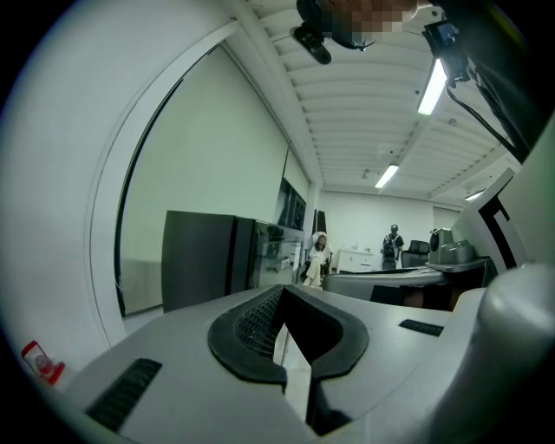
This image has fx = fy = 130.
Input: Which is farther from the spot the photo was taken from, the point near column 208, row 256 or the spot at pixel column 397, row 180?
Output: spot at pixel column 397, row 180
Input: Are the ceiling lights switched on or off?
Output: The ceiling lights are switched on.
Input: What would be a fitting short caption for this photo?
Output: Fisheye view across a bright workspace
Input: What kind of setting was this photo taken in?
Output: It was taken indoors, in a white-walled room that looks like an office or lab.
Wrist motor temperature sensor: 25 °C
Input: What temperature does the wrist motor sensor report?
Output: 25 °C
